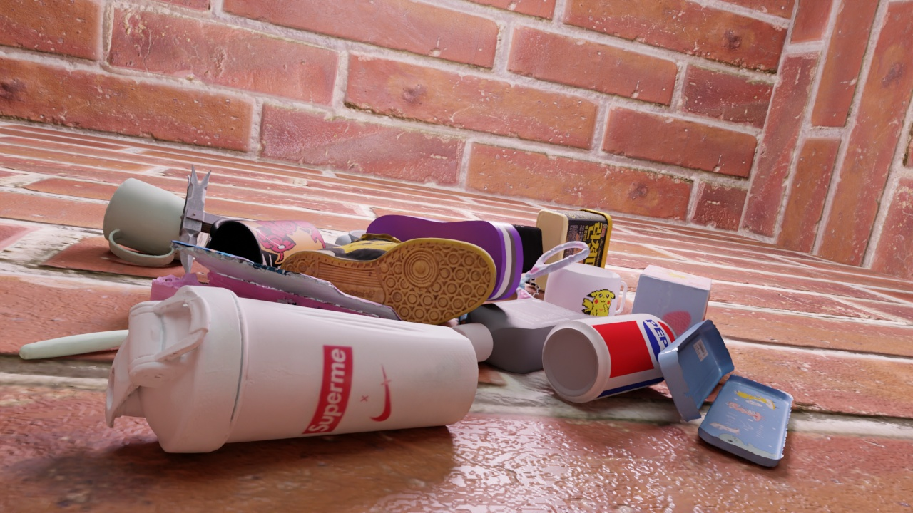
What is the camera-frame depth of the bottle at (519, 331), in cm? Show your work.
Edge pixels: (469, 323), (580, 313)
True size across the line of sight: about 11.0 cm
Size in pixels = sqrt((580 - 469)^2 + (323 - 313)^2) = 111 px
Focal length: about 650 px
Depth = focal length * true size / size in pixels = 650 * 11.0 / 111 = 64.4 cm
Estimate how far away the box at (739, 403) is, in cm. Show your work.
Edge pixels: (664, 348), (781, 458)
True size across the line of sight: about 14.7 cm
Size in pixels = sqrt((781 - 664)^2 + (458 - 348)^2) = 161 px
Depth = focal length * true size / size in pixels = 650 * 14.7 / 161 = 59.3 cm
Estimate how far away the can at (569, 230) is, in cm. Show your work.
Edge pixels: (543, 209), (543, 292)
True size across the line of sight: about 13.0 cm
Size in pixels = 292 - 209 = 83 px
Depth = focal length * true size / size in pixels = 650 * 13.0 / 83 = 101.8 cm
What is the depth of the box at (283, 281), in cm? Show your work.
Edge pixels: (186, 259), (398, 318)
True size across the line of sight: about 20.5 cm
Size in pixels = sqrt((398 - 186)^2 + (318 - 259)^2) = 220 px
Depth = focal length * true size / size in pixels = 650 * 20.5 / 220 = 60.6 cm
